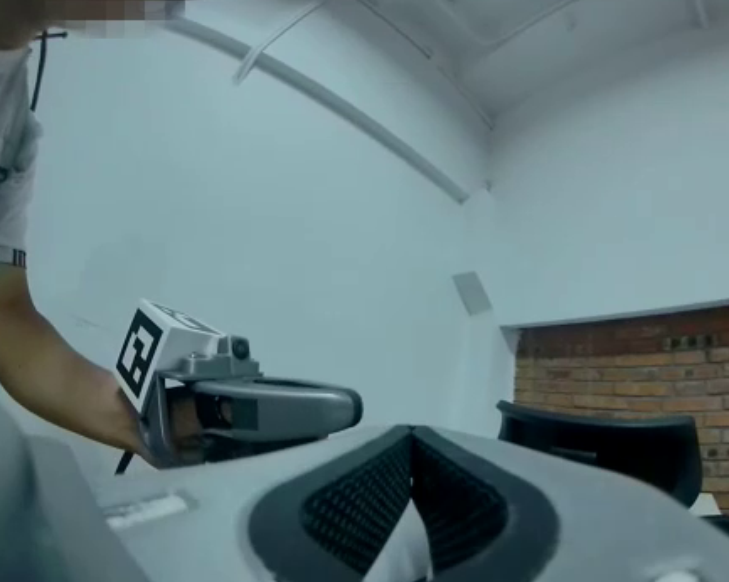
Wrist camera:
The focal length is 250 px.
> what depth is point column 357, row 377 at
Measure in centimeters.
approximately 94.3 centimeters
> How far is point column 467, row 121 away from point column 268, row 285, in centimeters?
approximately 177.7 centimeters
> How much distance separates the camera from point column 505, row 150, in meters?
approximately 1.508 meters
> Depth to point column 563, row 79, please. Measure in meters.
approximately 1.199 meters
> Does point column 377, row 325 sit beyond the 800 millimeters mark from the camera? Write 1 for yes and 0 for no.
1
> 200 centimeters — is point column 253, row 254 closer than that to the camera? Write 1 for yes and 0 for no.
1
